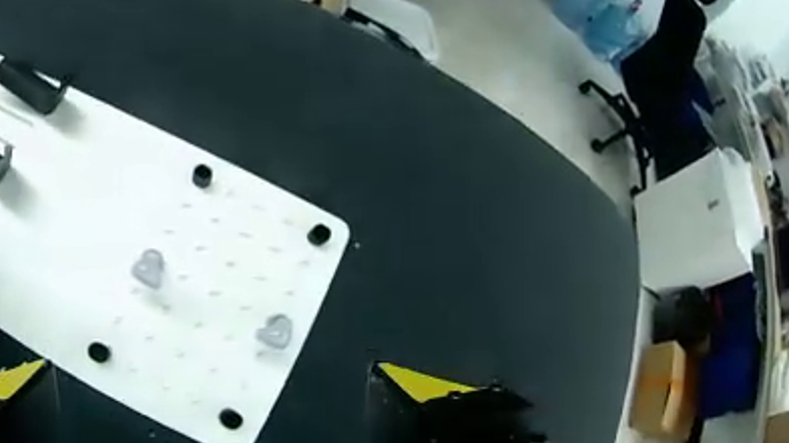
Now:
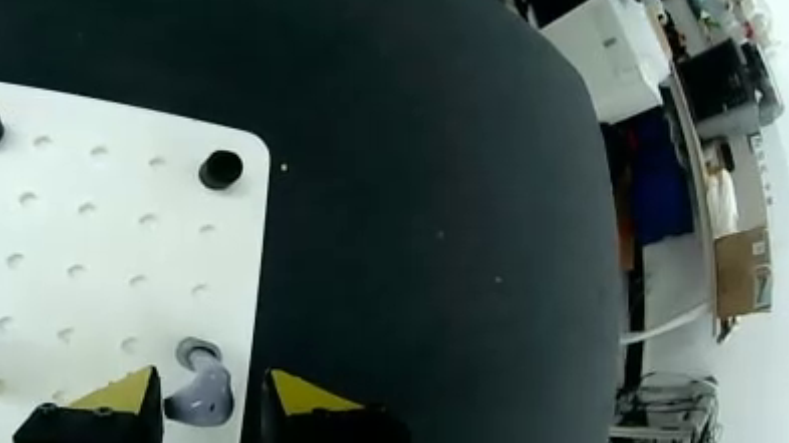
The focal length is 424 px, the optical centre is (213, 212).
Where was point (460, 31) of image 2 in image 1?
[517, 182]
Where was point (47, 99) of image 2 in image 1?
[239, 173]
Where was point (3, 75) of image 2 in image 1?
[217, 151]
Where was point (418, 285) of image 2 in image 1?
[424, 343]
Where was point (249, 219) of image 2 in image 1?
[328, 265]
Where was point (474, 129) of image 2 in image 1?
[503, 255]
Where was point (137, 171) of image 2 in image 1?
[276, 224]
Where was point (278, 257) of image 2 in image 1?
[338, 294]
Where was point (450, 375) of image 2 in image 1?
hidden
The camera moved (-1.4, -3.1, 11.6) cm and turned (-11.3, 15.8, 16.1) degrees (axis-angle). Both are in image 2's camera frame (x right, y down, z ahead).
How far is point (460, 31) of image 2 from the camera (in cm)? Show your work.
Same point in image 1: (517, 182)
Lens distortion: too large to triangulate
Depth ≈ 23.1 cm
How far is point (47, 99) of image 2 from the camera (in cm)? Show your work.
Same point in image 1: (239, 173)
Lens distortion: too large to triangulate
Depth ≈ 13.5 cm
